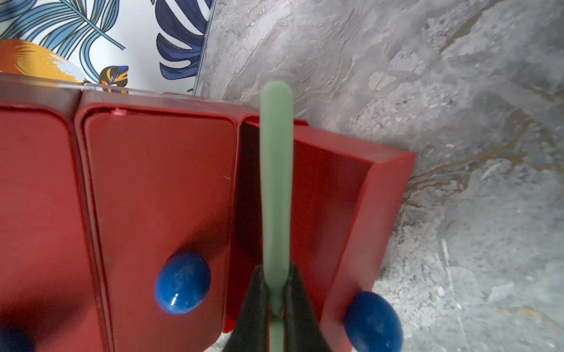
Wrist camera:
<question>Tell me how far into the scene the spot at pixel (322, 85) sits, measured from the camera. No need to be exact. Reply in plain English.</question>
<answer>The spot at pixel (322, 85) sits 16 centimetres from the camera.</answer>
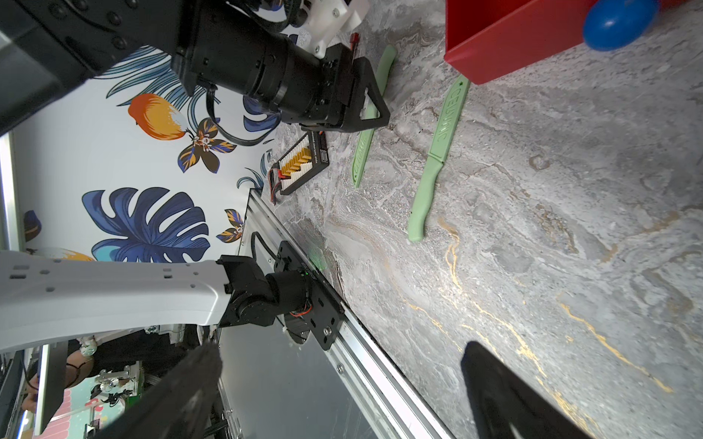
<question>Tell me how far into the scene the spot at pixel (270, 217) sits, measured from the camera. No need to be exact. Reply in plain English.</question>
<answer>The spot at pixel (270, 217) sits 54 centimetres from the camera.</answer>
